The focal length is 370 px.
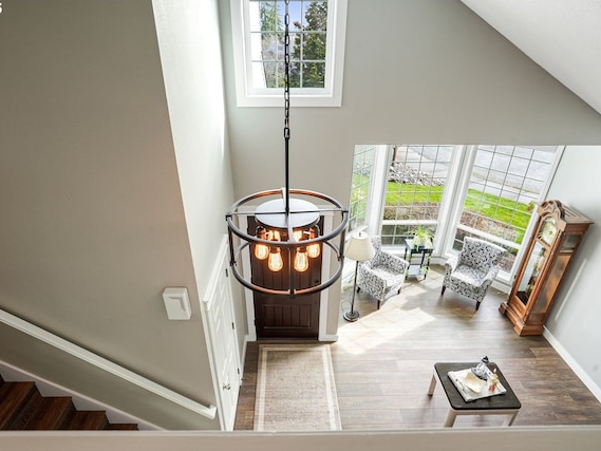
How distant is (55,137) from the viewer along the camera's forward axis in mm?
1922

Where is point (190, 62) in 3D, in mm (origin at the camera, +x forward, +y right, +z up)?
(2306, -686, 1015)

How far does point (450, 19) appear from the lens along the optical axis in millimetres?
3195

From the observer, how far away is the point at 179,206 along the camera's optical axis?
6.97 feet

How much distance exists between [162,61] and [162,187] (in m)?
0.65

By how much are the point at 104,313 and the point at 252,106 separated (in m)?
2.17

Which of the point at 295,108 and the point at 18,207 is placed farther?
the point at 295,108

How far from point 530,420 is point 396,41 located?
4.06 metres

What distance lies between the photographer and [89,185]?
2053mm

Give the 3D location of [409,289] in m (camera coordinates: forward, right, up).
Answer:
(5.83, 1.69, -1.00)

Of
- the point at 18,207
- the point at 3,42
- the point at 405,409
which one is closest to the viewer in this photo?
the point at 3,42

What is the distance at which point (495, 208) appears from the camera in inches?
223

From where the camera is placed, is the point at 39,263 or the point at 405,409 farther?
the point at 405,409

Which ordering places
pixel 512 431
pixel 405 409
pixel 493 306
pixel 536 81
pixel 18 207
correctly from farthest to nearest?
pixel 493 306 > pixel 405 409 > pixel 536 81 > pixel 18 207 > pixel 512 431

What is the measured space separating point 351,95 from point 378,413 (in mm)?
3286

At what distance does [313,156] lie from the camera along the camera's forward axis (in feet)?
12.1

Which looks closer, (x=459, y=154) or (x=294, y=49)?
(x=294, y=49)

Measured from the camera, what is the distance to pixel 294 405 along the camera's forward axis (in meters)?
4.05

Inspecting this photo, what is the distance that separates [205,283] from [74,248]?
2.85ft

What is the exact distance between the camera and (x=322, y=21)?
3.37 m

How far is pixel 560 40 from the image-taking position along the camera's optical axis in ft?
8.89

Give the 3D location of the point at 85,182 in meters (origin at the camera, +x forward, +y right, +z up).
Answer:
(2.04, -1.20, 0.24)

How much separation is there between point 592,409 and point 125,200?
17.0 feet
